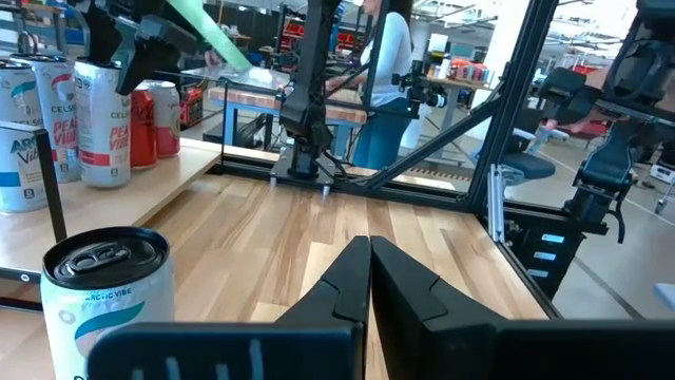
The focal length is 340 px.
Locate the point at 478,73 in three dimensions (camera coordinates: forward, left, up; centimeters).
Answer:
(346.2, -141.0, 121.9)

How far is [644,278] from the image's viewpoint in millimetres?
2296

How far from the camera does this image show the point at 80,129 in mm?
439

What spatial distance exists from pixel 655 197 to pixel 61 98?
486.5cm

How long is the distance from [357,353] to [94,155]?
522 millimetres

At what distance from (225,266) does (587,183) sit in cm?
71.1

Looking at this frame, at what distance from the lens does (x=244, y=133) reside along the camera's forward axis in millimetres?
2061

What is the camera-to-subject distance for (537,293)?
0.476 m

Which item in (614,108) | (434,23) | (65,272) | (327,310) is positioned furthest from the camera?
(434,23)

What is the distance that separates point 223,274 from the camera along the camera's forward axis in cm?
41.1

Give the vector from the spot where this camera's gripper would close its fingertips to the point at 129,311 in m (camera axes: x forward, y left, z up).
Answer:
(0.049, 0.109, -0.037)

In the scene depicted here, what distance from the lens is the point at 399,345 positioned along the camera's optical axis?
7.4 cm

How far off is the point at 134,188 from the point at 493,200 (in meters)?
0.607

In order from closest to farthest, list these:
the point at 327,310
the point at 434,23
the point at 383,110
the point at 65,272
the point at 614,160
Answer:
the point at 327,310 < the point at 65,272 < the point at 614,160 < the point at 383,110 < the point at 434,23

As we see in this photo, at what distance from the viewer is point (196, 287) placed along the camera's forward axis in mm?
382

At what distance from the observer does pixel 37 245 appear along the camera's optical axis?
0.334m

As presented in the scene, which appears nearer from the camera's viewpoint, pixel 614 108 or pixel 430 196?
pixel 614 108

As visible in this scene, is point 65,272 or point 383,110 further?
point 383,110

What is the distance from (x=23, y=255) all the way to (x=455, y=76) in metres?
3.732

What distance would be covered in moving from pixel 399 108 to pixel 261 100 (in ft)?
2.332

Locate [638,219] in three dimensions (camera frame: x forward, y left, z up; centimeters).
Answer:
(337.3, -298.3, -25.8)

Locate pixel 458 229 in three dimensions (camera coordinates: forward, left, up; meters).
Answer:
(0.632, -0.219, -0.067)

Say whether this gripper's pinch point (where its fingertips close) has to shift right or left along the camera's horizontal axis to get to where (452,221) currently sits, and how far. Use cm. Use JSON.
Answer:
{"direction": "right", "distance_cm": 21.0}

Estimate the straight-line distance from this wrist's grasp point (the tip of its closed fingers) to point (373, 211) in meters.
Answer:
0.536

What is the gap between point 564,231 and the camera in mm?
708

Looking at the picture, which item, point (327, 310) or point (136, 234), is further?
point (136, 234)

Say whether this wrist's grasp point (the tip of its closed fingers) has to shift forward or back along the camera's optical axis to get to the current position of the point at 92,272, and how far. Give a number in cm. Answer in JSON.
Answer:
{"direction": "forward", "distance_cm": 4.8}
